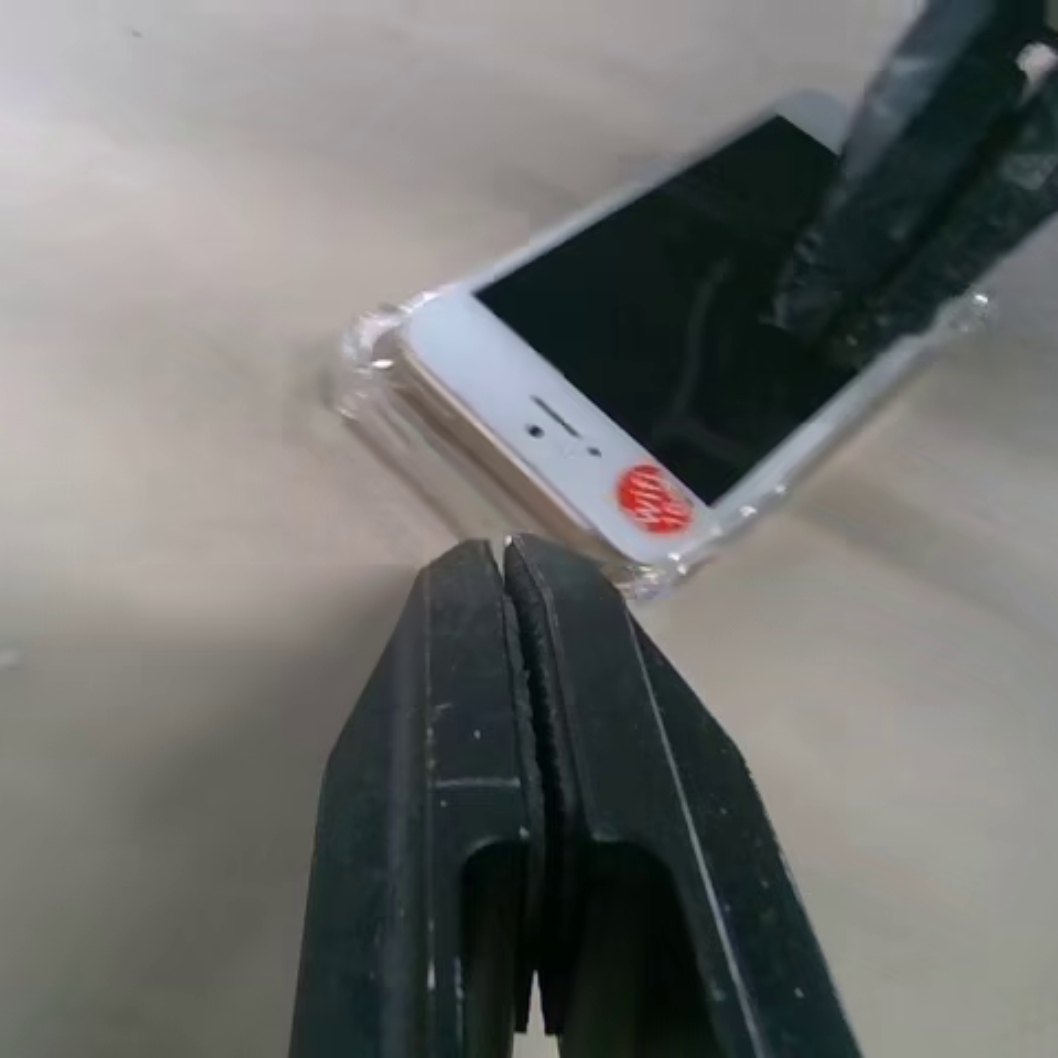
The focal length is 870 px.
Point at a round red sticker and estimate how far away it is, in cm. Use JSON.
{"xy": [651, 497], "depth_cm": 11.8}
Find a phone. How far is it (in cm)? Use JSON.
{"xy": [607, 369], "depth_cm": 12.6}
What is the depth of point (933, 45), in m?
0.12
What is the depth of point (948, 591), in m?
0.13
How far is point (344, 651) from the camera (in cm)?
10.2
